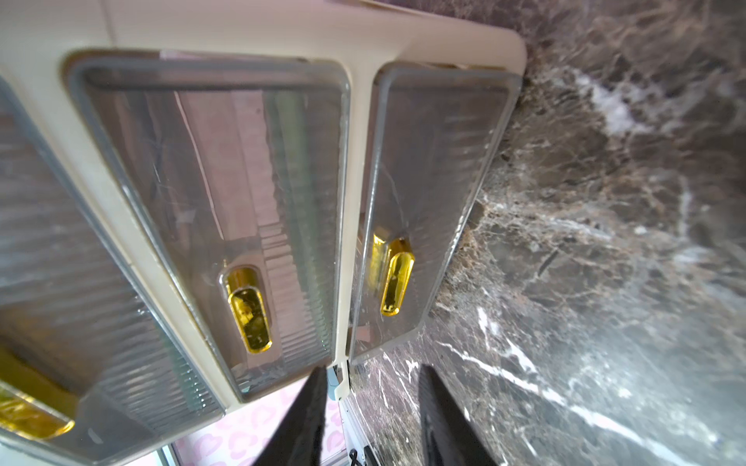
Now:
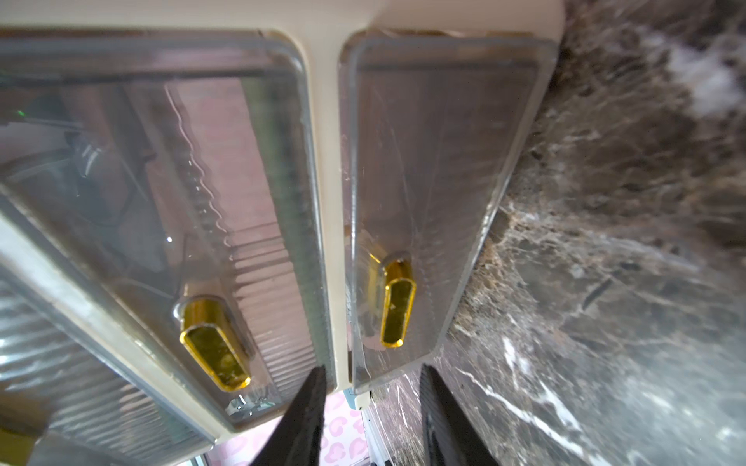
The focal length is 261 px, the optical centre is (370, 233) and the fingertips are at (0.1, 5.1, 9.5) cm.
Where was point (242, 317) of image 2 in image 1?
[269, 286]
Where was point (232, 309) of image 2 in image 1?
[264, 278]
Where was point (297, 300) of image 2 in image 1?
[312, 275]
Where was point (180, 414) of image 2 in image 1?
[203, 380]
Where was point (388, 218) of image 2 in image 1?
[391, 206]
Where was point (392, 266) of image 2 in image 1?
[395, 243]
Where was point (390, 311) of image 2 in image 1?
[391, 281]
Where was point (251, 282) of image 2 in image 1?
[275, 256]
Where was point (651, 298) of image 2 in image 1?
[583, 261]
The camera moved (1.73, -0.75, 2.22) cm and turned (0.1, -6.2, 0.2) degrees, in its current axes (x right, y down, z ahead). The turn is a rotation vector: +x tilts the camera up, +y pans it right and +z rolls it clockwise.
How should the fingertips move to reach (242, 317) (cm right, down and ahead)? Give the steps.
Same point in image 1: (269, 286)
Lens distortion: small
With the camera's turn undone = (269, 286) rotated by (-0.1, 6.2, -0.2) degrees = (300, 285)
Shift in x = 300 - 242 = 58 px
Pixels from centre = 300 - 370 = -70 px
Depth = (focal length * move right - pixels from centre * move ahead) / shift = (261 * 1.73 - (-70) * 2.22) / 58 = (451.53 - (-155.4)) / 58 = 606.93 / 58 = 10.5 cm
Right of the camera ~ -5.1 cm
Down from the camera ~ 3.1 cm
From the fingertips = (right, down, depth) - fingertips = (-5.1, 3.1, 10.5) - (0.1, 5.1, 9.5) = (-5.2, -2.0, 1.0) cm
Is that point where the fingertips would close? no
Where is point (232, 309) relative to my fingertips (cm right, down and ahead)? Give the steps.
Same point in image 1: (264, 278)
Lens distortion: small
With the camera's turn undone = (264, 278) rotated by (-0.1, 6.2, -0.2) degrees = (296, 277)
Shift in x = 296 - 232 = 64 px
Pixels from centre = 296 - 370 = -74 px
Depth = (focal length * move right - pixels from centre * move ahead) / shift = (261 * 1.73 - (-74) * 2.22) / 64 = (451.53 - (-164.28)) / 64 = 615.81 / 64 = 9.6 cm
Right of the camera ~ -5.1 cm
Down from the camera ~ 2.6 cm
From the fingertips = (right, down, depth) - fingertips = (-5.1, 2.6, 9.6) - (0.1, 5.1, 9.5) = (-5.2, -2.5, 0.1) cm
Is that point where the fingertips would close? no
